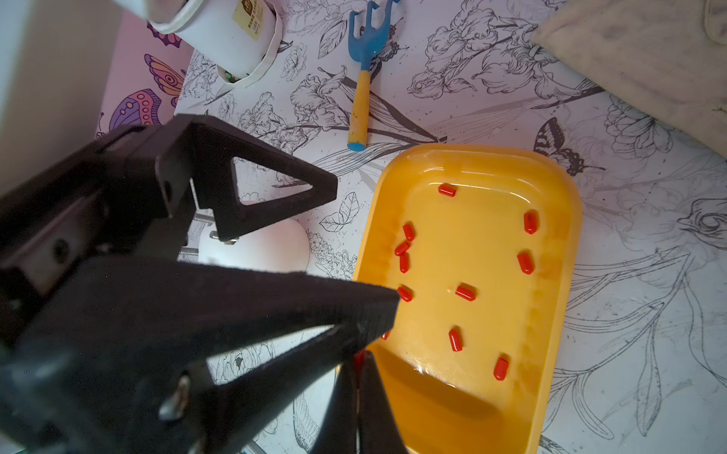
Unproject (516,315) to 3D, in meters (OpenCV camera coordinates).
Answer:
(0.150, 0.082, 0.241)

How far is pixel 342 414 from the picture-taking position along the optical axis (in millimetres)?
67

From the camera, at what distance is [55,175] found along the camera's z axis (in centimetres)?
7.0

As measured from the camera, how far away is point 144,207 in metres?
0.087

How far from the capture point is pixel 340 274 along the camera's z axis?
1.108 feet

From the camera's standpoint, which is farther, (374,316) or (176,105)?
(176,105)

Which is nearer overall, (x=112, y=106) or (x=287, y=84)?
(x=287, y=84)

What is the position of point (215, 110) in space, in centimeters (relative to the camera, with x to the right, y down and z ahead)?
(-29.5, -21.7, 53.5)

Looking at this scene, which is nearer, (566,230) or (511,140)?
(566,230)

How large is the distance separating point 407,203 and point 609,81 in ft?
0.699

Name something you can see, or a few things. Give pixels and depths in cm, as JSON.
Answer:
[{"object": "tray", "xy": [483, 243], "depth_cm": 26.4}, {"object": "rake", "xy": [364, 75], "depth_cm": 35.0}]

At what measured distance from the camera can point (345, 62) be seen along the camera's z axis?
0.396 m

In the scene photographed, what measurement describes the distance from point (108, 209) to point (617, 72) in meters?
0.376

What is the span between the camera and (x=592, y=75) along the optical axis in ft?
0.803

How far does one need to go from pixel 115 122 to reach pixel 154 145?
0.714m

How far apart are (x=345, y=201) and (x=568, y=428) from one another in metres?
0.303

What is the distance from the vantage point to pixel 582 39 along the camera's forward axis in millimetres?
252

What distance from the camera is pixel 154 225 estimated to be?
93 mm
